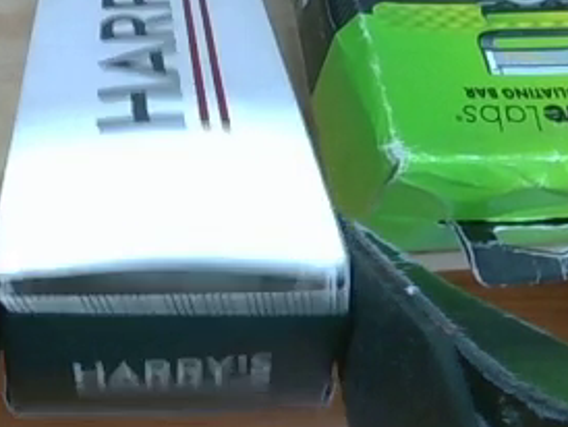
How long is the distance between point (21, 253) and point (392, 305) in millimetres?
55

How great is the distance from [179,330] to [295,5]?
162 mm

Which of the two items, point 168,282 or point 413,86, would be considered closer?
point 168,282

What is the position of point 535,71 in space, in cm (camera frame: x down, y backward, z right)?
(-3.6, -21.3, 6.3)

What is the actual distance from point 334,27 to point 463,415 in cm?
15.0

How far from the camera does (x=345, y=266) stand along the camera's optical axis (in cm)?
12.9

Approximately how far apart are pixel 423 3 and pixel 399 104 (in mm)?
35

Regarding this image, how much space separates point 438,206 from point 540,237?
29 mm

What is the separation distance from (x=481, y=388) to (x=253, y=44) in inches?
4.57

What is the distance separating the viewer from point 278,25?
26.6 cm

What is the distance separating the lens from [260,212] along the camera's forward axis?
0.134 meters

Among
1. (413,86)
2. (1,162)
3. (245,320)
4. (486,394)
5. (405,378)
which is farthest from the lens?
(1,162)

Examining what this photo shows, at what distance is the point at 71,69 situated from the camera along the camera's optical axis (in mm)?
165

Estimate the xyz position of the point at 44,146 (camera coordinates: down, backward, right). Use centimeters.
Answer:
(-1.2, -14.3, -4.3)

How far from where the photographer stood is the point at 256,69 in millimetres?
173

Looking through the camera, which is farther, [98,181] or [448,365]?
[98,181]

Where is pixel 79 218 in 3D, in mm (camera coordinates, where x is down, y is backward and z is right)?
(1, -127, -32)

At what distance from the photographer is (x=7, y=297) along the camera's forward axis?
4.66 inches

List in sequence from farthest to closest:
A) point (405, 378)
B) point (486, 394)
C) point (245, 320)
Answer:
1. point (245, 320)
2. point (405, 378)
3. point (486, 394)

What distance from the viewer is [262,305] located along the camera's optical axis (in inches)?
4.98

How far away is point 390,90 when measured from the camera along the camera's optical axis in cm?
20.1

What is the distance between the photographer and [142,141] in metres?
0.146

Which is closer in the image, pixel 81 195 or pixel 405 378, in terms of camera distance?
pixel 405 378
